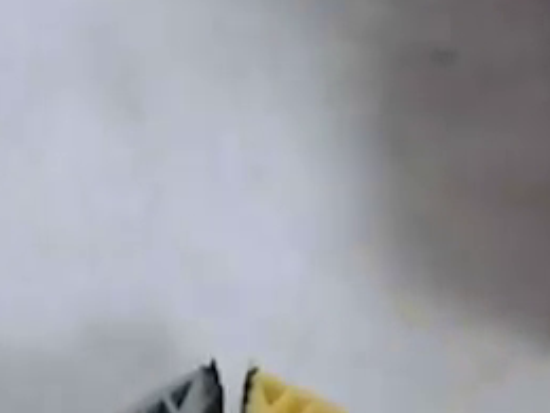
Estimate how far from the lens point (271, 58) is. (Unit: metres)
0.163m
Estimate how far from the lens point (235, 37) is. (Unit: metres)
0.164m
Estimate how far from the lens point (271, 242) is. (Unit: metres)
0.157m
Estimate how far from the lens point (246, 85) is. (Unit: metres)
0.162m
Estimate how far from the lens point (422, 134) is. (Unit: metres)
0.159m
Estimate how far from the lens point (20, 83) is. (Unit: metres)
0.164m
